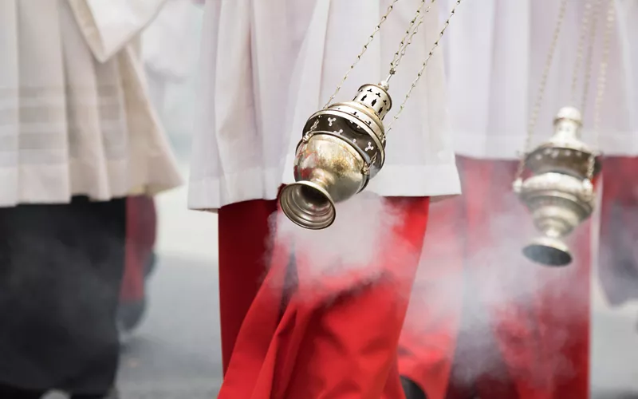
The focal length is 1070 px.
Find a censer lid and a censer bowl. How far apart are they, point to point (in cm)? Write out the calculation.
Censer lid: pixel (564, 148), depth ≈ 174.8 cm
Censer bowl: pixel (322, 180), depth ≈ 135.9 cm
Gap across the image ≈ 40.2 cm
Depth gap = 174.8 - 135.9 = 38.9 cm
Distance = √(gap across the image² + depth gap²) = √(40.2² + 38.9²) = 55.9 cm
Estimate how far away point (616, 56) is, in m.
1.94
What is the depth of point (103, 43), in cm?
180.6
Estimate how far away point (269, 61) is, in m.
1.56
